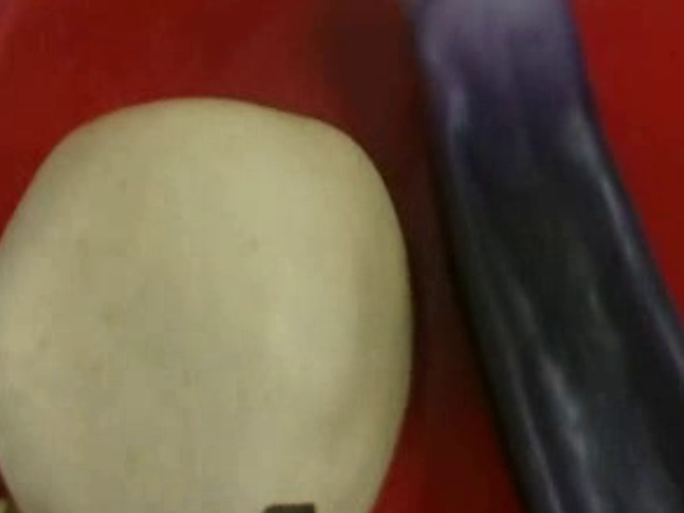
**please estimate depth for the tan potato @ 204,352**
It's roughly 21.5cm from the lens.

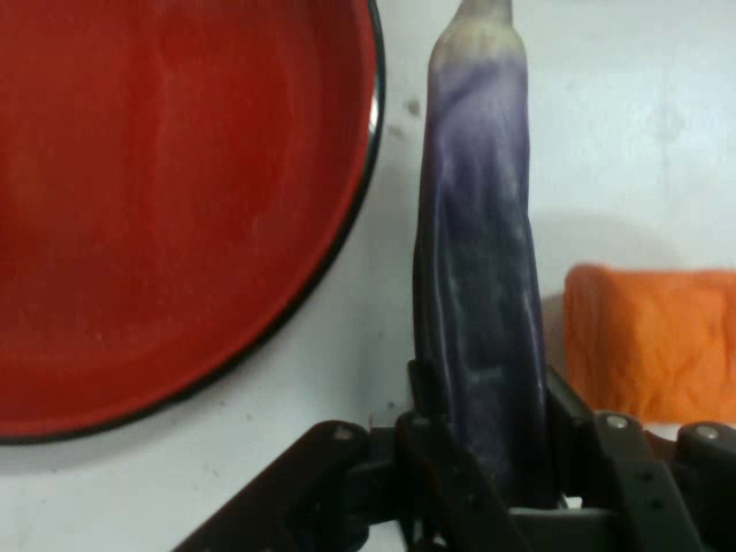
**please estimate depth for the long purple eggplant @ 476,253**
It's roughly 16.5cm from the lens.

